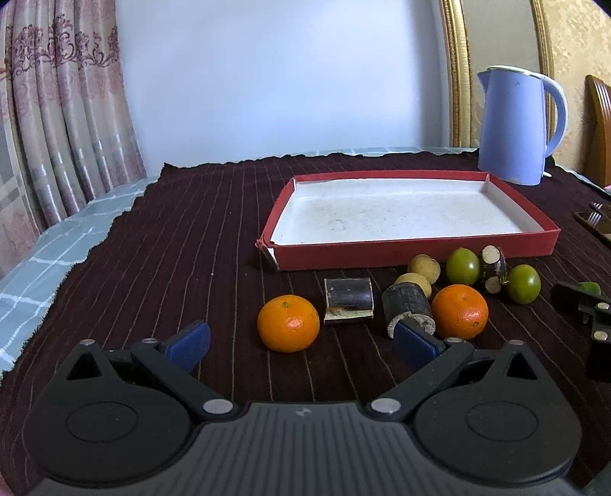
Q1. Suppose the image is mirrored across its horizontal midline. Is the green fruit located at x=525, y=283 then right or left of centre?
A1. Right.

Q2. From the camera's spot, on which side of the orange located at x=287, y=321 should I tell someone to look for the blue kettle located at x=514, y=147, right or left?
A2. Right.

Q3. Asked to hand over the right-hand one of the two as seen in the picture, which would you give, the green fruit located at x=525, y=283 or the orange located at x=287, y=321?
A3. The green fruit.

